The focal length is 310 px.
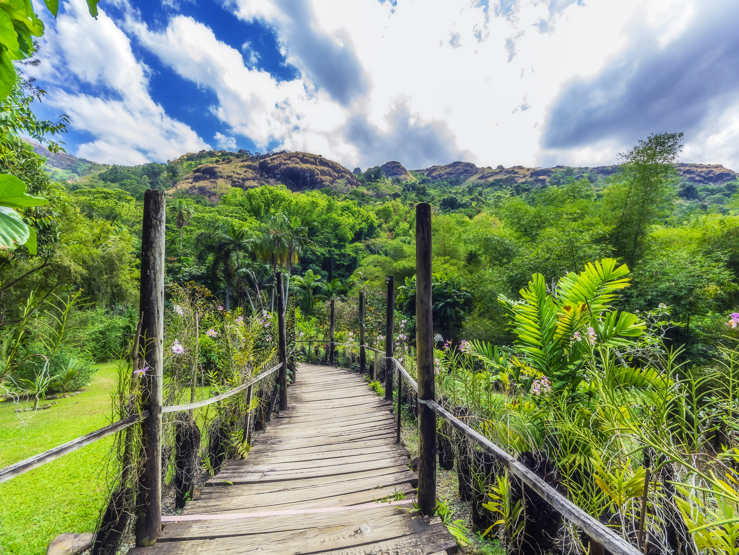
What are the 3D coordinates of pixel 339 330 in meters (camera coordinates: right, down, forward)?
(-1.16, 2.02, 11.95)

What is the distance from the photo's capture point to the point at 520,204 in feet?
44.7

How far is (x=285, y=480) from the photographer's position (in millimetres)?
2918

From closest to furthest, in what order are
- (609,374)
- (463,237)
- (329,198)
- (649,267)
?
(609,374)
(649,267)
(463,237)
(329,198)

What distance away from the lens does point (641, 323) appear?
110 inches

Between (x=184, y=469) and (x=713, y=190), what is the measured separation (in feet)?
143

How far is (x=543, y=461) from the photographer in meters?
1.78

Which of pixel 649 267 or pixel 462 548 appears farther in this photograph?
pixel 649 267

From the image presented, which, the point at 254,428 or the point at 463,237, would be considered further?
the point at 463,237

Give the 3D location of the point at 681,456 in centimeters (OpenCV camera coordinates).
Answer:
(129, 74, 129)

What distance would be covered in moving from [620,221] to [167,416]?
12345 millimetres

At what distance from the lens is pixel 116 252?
12.8m

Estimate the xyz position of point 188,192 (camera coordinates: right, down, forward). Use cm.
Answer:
(-2783, -1316, 4781)

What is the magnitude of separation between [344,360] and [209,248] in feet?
56.8

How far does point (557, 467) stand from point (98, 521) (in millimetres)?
2821

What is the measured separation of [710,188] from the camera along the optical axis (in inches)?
1178

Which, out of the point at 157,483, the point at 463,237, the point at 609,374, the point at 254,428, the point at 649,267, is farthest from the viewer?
the point at 463,237

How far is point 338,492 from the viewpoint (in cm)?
268

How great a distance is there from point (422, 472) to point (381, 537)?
0.49 metres

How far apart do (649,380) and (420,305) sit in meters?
1.44

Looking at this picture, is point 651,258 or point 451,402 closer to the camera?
point 451,402

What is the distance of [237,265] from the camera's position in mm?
19293

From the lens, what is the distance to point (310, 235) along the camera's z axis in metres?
33.7
